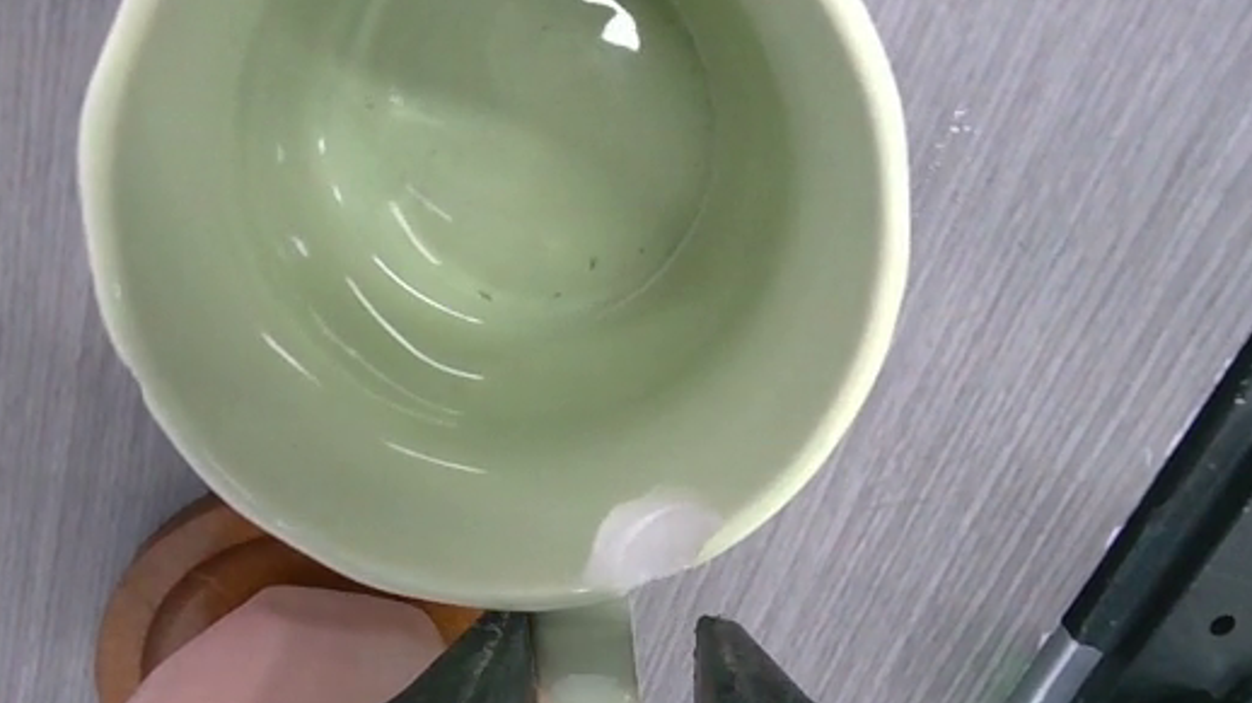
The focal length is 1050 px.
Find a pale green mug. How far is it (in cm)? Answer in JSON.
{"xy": [494, 170], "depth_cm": 17.6}
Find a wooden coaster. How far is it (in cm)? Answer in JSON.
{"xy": [209, 559], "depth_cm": 22.4}
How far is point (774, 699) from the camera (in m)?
0.10
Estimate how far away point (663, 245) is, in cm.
18.0
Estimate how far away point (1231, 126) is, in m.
0.20
